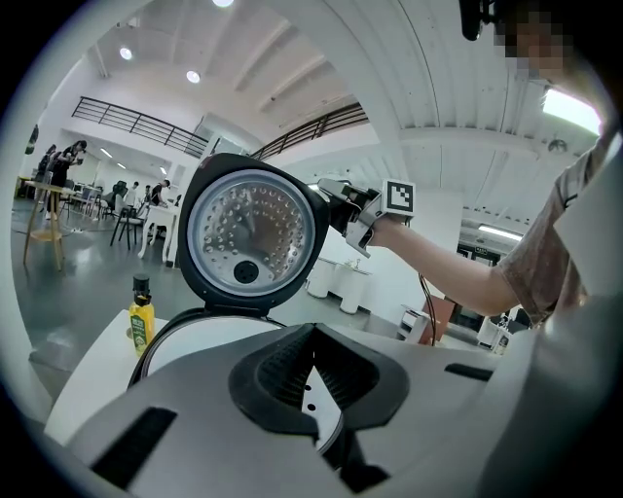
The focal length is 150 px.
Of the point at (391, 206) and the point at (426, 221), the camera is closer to the point at (391, 206).
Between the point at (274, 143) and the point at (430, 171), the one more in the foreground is the point at (430, 171).
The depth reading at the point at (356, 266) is 2.7 metres.
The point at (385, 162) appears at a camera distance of 2.1 metres.
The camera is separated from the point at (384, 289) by 2.4 metres.
